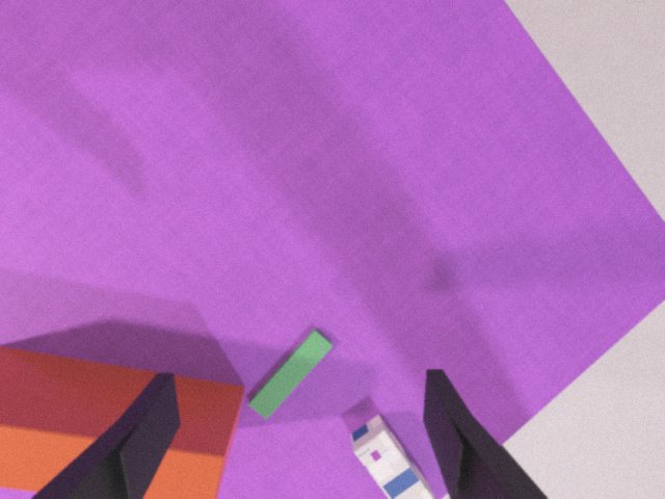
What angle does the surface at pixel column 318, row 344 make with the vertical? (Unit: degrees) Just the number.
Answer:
89
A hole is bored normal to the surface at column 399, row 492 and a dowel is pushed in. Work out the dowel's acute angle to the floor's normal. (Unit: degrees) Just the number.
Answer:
0
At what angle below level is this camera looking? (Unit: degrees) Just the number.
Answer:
82
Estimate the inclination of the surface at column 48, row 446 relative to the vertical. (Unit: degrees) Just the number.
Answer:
90
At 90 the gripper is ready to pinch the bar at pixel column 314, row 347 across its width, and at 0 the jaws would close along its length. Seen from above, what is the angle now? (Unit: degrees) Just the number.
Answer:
47
